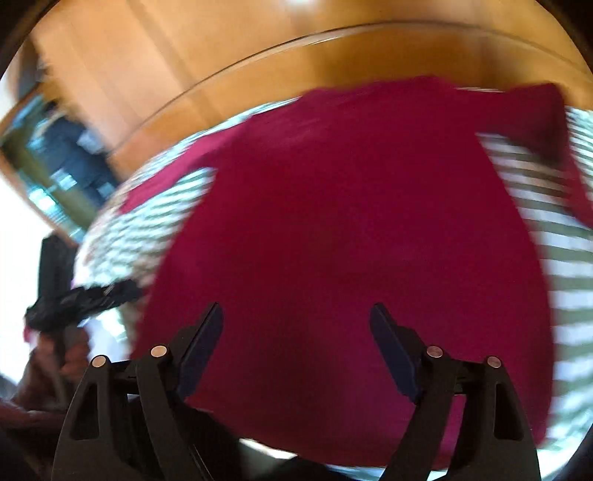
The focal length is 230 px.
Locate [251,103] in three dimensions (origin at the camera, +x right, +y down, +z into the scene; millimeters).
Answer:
(-137, -422, 566)

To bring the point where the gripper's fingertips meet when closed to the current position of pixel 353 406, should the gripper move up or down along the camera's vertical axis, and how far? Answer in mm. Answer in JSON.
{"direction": "down", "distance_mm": 66}

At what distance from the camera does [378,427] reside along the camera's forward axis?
0.104 m

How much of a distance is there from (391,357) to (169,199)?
1.655 feet

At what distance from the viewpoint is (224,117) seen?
0.629 metres

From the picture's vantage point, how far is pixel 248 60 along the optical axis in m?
0.442

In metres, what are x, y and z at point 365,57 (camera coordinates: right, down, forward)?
(0.155, -0.437, 0.375)

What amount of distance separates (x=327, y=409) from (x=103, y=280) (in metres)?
0.509

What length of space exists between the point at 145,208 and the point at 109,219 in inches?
9.64

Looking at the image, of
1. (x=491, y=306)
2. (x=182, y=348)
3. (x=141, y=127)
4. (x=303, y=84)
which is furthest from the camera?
(x=141, y=127)

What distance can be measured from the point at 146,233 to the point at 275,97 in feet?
1.577

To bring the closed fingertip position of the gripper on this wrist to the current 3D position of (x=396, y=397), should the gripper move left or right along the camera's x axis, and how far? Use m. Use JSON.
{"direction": "right", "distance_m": 0.061}

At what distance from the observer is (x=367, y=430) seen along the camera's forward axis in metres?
0.105

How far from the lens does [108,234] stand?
0.487 metres

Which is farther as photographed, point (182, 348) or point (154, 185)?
point (154, 185)

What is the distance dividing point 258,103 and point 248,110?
4.5cm

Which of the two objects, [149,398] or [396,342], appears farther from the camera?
[396,342]

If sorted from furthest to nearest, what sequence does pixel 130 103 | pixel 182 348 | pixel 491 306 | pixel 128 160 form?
1. pixel 128 160
2. pixel 130 103
3. pixel 491 306
4. pixel 182 348

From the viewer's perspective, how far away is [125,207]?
530 millimetres

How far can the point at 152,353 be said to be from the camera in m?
0.064

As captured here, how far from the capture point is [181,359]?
6.7 centimetres

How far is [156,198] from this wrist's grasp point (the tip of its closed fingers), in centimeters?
50.1

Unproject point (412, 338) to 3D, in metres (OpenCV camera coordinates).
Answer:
(0.046, 0.037, 0.079)

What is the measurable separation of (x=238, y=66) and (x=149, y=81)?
356 millimetres

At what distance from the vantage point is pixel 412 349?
73mm

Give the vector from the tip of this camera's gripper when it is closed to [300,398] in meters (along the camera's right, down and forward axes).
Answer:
(0.000, 0.067, 0.003)
